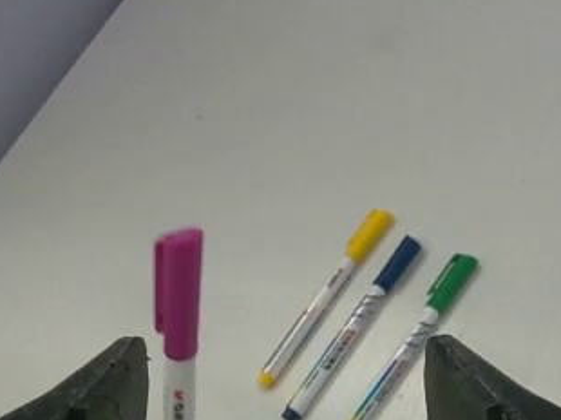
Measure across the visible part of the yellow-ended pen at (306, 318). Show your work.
Actual span: about 14.0 cm
Edge pixels: (260, 382), (385, 212)
Span in the image = sqrt((385 - 260)^2 + (382 - 212)^2) = 211 px
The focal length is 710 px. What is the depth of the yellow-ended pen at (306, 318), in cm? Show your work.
Depth = focal length * actual span / span in the image = 710 * 14.0 / 211 = 47.1 cm
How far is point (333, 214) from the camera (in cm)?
50.5
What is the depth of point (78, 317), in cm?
55.6
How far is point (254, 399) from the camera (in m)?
0.45
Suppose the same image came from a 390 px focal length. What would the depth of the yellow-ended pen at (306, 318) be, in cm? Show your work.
Depth = focal length * actual span / span in the image = 390 * 14.0 / 211 = 25.9 cm
